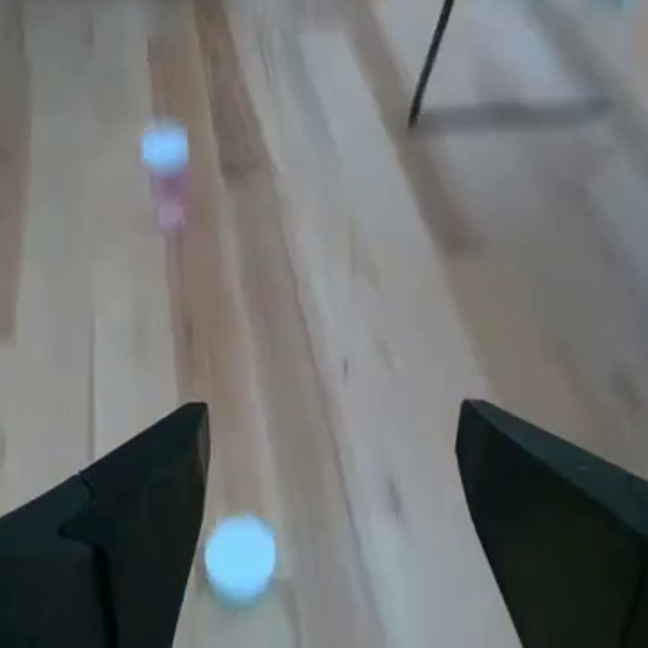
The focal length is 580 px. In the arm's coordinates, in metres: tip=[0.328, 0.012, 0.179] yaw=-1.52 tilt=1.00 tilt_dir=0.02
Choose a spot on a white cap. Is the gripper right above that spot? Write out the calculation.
White cap: at (240, 548)
Where the gripper would land: (281, 622)
Error right in the image ≈ -0.018 m
Error up in the image ≈ 0.013 m
Image right, in the arm's axes = (cos(yaw), sin(yaw)) = (cos(-1.52), sin(-1.52)) = (0.051, -0.999)
Image up, in the arm's axes = (-sin(yaw), cos(yaw)) = (0.999, 0.051)
Move = error right * image right + error up * image up = -0.018 * (0.051, -0.999) + 0.013 * (0.999, 0.051) = (0.012, 0.019) m
New position = tip + move = (0.328, 0.012) + (0.012, 0.019) = (0.340, 0.031) m
Length of the move = sqrt(0.012^2 + 0.019^2) = 0.022 m
Lined up (within 0.02 m)? 0.022 >= 0.02, so no
